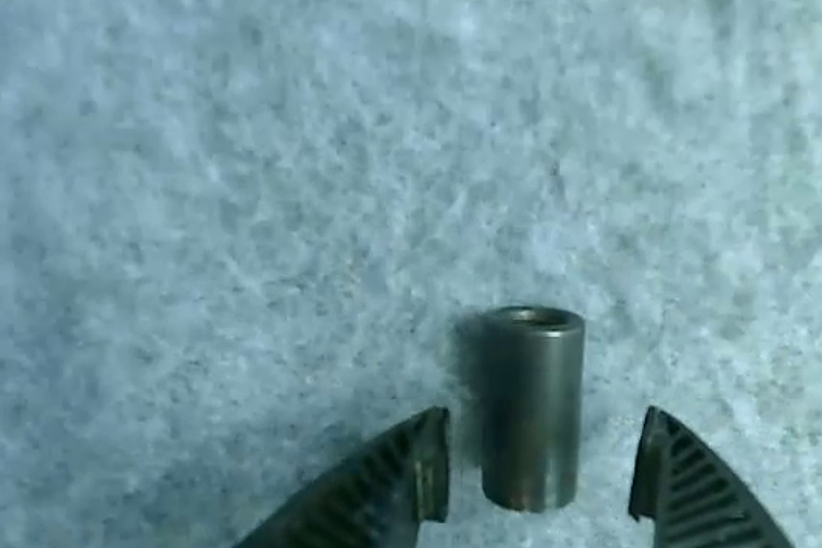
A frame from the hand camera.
Measured across, the sleeve @ (x=532, y=410) comes to 1.8 centimetres.
The longest side of the sleeve @ (x=532, y=410) is approximately 3.7 centimetres.
The table @ (x=222, y=112) and the sleeve @ (x=532, y=410) sit about 7.4 centimetres from each other.
